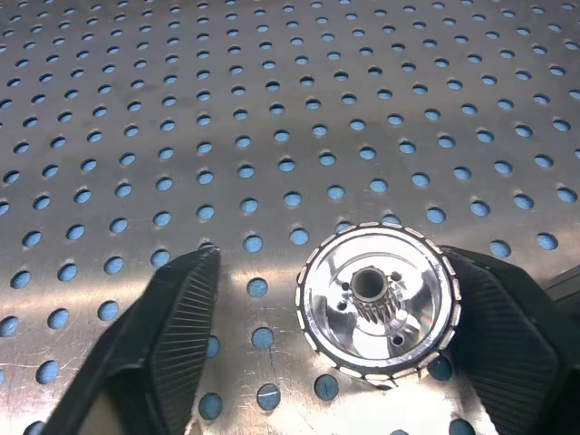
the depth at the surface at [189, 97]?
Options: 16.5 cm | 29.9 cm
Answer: 16.5 cm
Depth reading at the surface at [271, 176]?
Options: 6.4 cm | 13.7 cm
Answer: 13.7 cm
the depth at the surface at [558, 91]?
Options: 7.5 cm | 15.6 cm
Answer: 15.6 cm
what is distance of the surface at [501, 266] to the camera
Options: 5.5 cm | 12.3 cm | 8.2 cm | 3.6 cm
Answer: 8.2 cm
